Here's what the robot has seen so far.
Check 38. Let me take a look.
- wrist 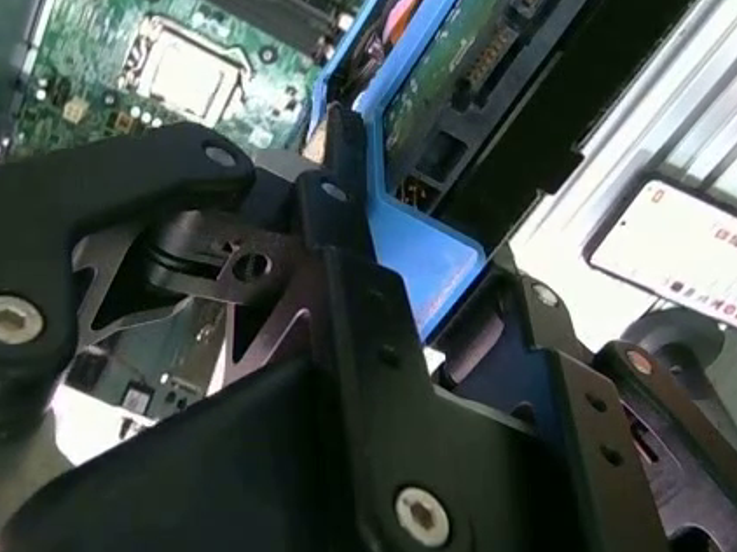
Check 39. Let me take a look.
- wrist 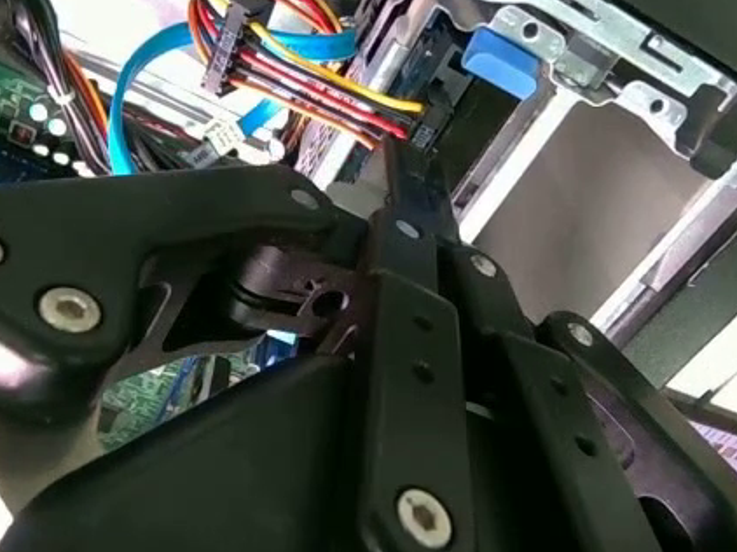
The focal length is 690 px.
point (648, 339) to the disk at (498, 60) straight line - 8.2 cm.
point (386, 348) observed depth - 8.8 cm.
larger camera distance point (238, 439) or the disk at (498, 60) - The disk at (498, 60).
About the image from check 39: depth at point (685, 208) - 16.9 cm.
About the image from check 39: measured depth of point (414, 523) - 6.8 cm.
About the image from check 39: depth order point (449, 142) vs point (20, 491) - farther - Point (449, 142).
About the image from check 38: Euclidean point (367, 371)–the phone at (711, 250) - 46.3 cm.
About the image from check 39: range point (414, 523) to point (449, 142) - 11.6 cm.
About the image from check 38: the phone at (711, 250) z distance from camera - 47.8 cm.
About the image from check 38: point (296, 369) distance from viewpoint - 8.5 cm.
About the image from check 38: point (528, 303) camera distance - 12.7 cm.
